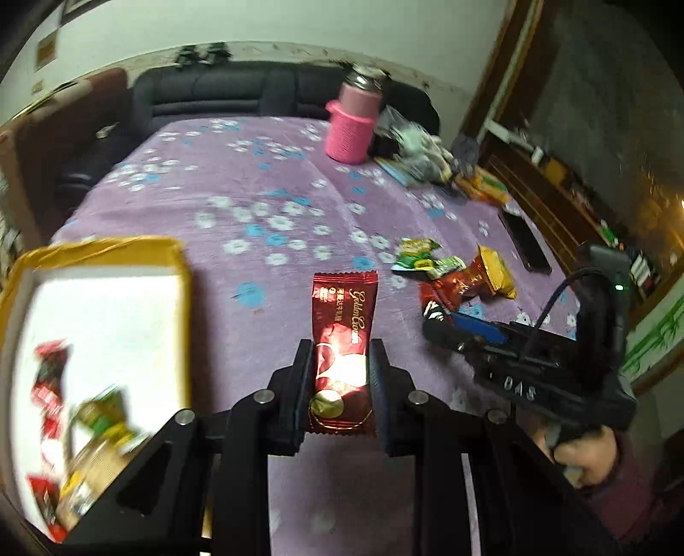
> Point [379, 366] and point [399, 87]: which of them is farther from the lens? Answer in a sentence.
Point [399, 87] is farther.
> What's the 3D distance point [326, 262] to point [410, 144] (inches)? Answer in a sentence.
They're about 15.4 in apart.
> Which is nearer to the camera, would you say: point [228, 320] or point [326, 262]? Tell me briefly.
Point [228, 320], I think.
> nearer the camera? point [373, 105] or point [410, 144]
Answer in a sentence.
I'd say point [373, 105].
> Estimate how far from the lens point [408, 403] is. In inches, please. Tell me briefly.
2.9 in from the camera.
